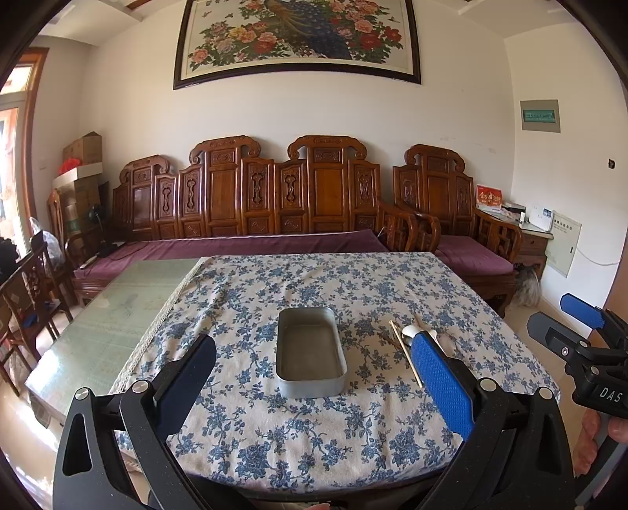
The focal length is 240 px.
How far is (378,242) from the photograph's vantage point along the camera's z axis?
1379 mm

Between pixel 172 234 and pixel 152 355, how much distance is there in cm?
135.7

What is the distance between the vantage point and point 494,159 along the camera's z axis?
148.7cm

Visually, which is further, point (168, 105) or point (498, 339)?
point (168, 105)

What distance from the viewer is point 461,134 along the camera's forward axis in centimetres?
142.5

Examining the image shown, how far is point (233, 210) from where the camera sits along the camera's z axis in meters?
1.531

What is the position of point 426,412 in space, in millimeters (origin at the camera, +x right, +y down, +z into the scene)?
(199, 257, 336)

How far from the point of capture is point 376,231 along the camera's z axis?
1557 millimetres

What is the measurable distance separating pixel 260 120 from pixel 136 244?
126.2 cm

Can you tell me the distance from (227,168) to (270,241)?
0.607 meters

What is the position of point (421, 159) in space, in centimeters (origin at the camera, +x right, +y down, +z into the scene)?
(76.9, -77.2, 147.9)

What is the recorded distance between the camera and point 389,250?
1352 millimetres

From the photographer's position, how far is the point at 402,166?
150.0 cm

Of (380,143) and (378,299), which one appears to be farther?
(380,143)

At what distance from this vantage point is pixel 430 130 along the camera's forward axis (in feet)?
4.690

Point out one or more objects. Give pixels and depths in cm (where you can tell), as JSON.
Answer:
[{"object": "carved wooden sofa", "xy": [275, 196], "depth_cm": 152.4}, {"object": "glass-topped table", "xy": [118, 310]}, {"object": "empty grey metal tin", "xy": [310, 351], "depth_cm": 49.3}]

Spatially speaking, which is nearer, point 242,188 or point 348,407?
point 348,407

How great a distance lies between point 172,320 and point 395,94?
1.843 metres
